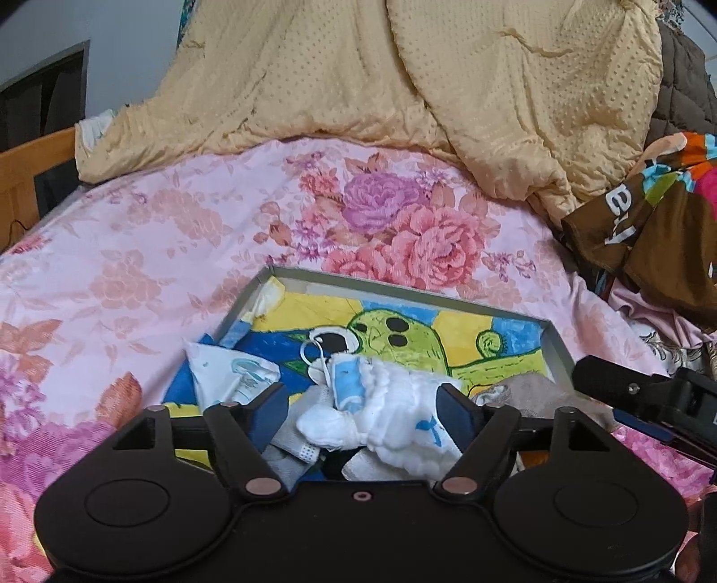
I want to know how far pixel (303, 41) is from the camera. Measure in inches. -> 20.3 inches or so.
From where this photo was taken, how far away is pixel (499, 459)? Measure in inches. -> Around 2.7 inches.
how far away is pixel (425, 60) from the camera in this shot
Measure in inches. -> Maybe 22.0 inches.
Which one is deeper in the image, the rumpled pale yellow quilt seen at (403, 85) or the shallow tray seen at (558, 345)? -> It would be the rumpled pale yellow quilt.
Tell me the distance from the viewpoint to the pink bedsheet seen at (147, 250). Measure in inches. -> The camera is 11.8 inches from the pink bedsheet seen at (147, 250).
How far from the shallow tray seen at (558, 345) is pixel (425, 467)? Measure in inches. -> About 10.4 inches, straight-line.
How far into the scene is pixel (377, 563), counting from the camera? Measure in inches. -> 1.6 inches, roughly.
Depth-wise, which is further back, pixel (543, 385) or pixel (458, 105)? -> Probably pixel (458, 105).
